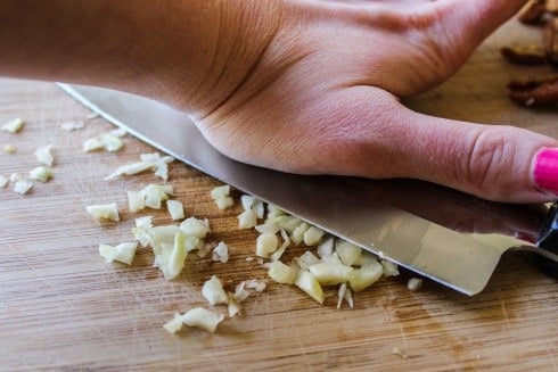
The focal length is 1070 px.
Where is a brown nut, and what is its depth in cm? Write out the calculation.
Location: (525, 54)
Opposite edges: (500, 51), (546, 56)
Apparent span = sqrt((546 - 500)^2 + (56 - 51)^2) = 46 px
True span ≈ 1.8 cm
Distance from the camera = focal length * true span / apparent span = 1070 * 1.8 / 46 = 41.9 cm
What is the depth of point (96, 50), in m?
0.32
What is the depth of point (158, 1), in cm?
32.6
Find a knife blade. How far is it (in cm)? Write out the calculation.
Location: (316, 197)
Opposite edges: (59, 84), (493, 269)
Apparent span = sqrt((493 - 59)^2 + (269 - 84)^2) = 472 px
True span ≈ 15.3 cm
Distance from the camera = focal length * true span / apparent span = 1070 * 15.3 / 472 = 34.7 cm
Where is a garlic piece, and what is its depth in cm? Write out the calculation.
Location: (310, 286)
Opposite edges: (298, 271), (322, 303)
Apparent span = sqrt((322 - 298)^2 + (303 - 271)^2) = 40 px
True span ≈ 1.2 cm
Distance from the camera = focal length * true span / apparent span = 1070 * 1.2 / 40 = 32.1 cm
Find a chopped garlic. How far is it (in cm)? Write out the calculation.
Location: (177, 257)
Opposite edges: (170, 279), (182, 232)
Apparent span = sqrt((182 - 170)^2 + (279 - 232)^2) = 49 px
True span ≈ 1.5 cm
Distance from the camera = focal length * true span / apparent span = 1070 * 1.5 / 49 = 32.8 cm
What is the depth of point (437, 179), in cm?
34.2
